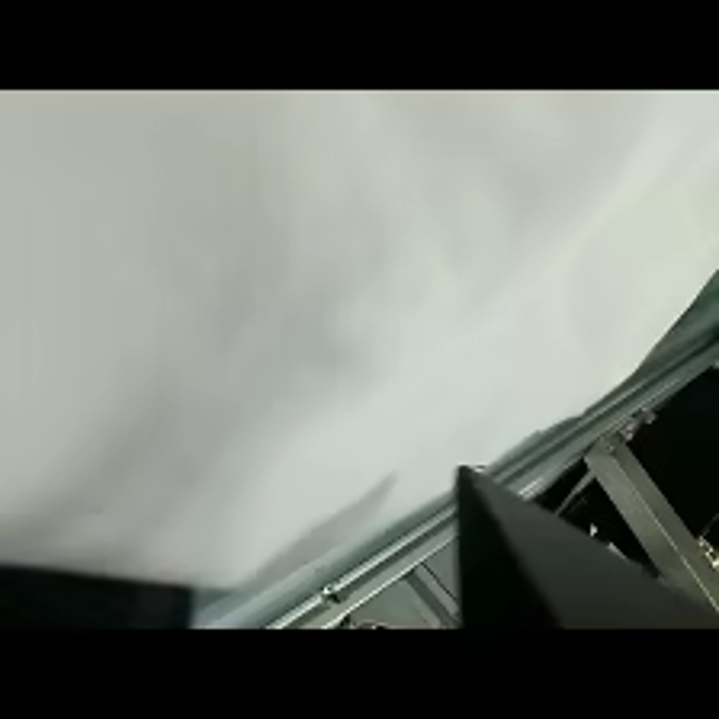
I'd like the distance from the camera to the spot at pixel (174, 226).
It's about 12.9 cm away.
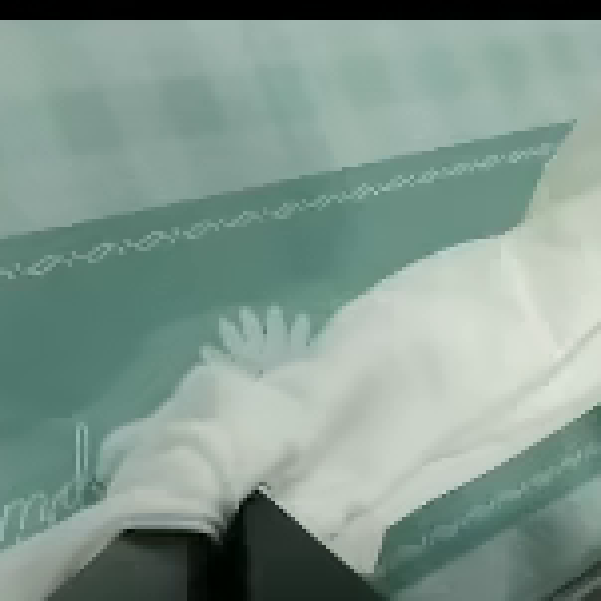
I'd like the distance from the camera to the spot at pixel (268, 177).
It's about 62.0 cm away.
